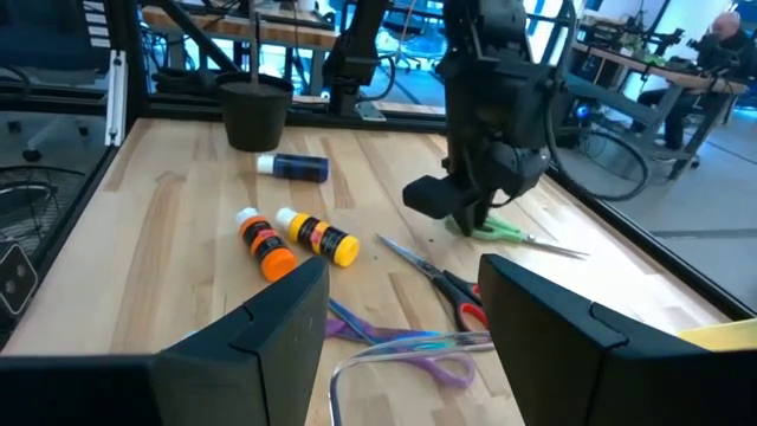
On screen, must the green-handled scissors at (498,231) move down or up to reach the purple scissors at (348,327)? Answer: down
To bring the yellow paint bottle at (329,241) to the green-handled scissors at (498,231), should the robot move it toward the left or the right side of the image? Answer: right
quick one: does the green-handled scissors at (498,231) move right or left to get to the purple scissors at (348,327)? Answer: left
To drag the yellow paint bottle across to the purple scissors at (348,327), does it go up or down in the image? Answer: down
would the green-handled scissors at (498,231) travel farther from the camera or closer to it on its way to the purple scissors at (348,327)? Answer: closer
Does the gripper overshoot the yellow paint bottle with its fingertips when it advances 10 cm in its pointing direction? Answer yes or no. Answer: no
